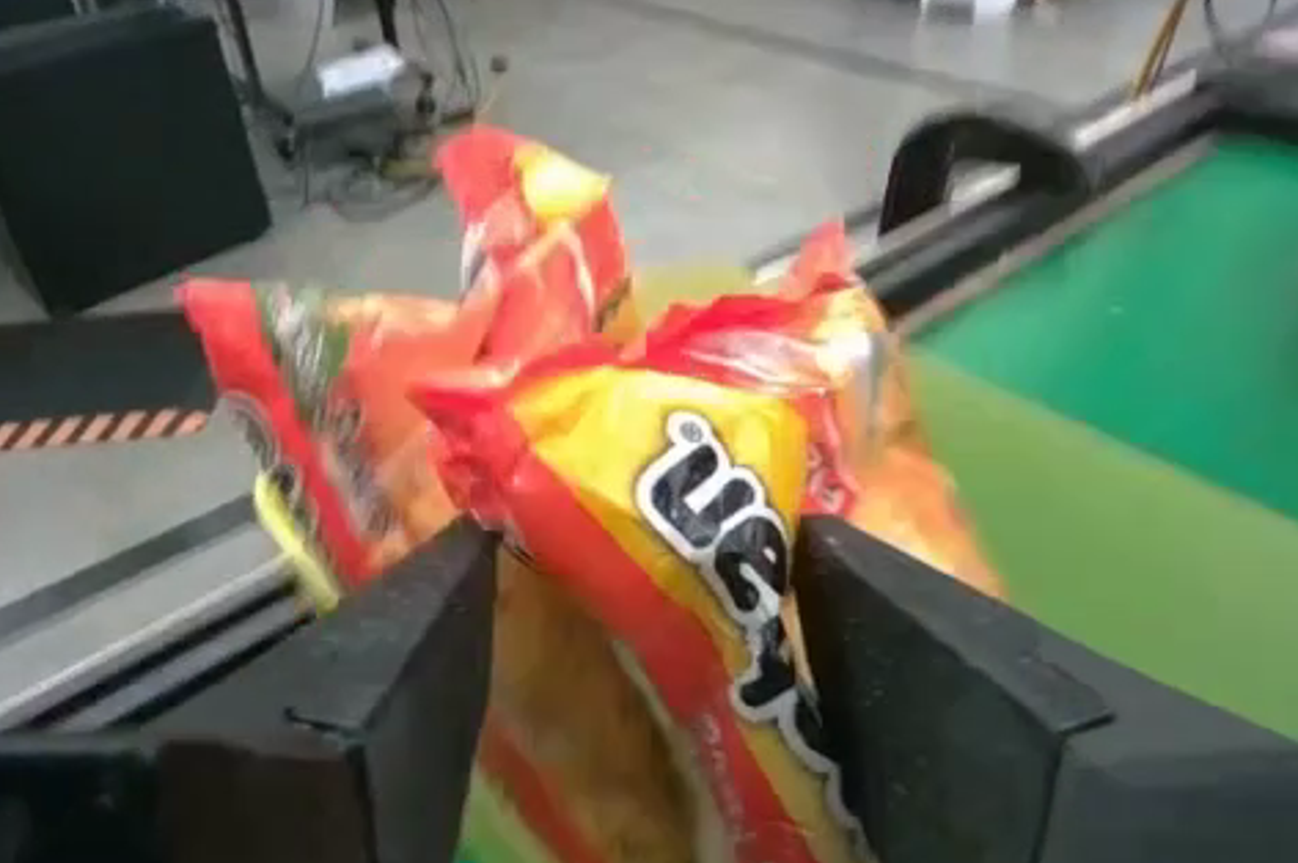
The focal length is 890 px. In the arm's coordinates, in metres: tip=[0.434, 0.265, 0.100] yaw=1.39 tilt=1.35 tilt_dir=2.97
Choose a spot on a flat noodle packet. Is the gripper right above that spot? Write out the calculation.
Flat noodle packet: at (710, 553)
Spot straight below the gripper: (648, 551)
Gap right in the image: about 0.005 m
Gap up in the image: about -0.012 m
Image right, in the arm's axes = (cos(yaw), sin(yaw)) = (cos(1.39), sin(1.39)) = (0.180, 0.984)
Image up, in the arm's axes = (-sin(yaw), cos(yaw)) = (-0.984, 0.180)
Move = gap right * image right + gap up * image up = 0.005 * (0.180, 0.984) + (-0.012) * (-0.984, 0.180) = (0.013, 0.003) m
Goal = tip + move = (0.434, 0.265) + (0.013, 0.003) = (0.447, 0.268) m
Length of the move = sqrt(0.013^2 + 0.003^2) = 0.013 m
Lined up (within 0.02 m)? 0.013 < 0.02, so yes
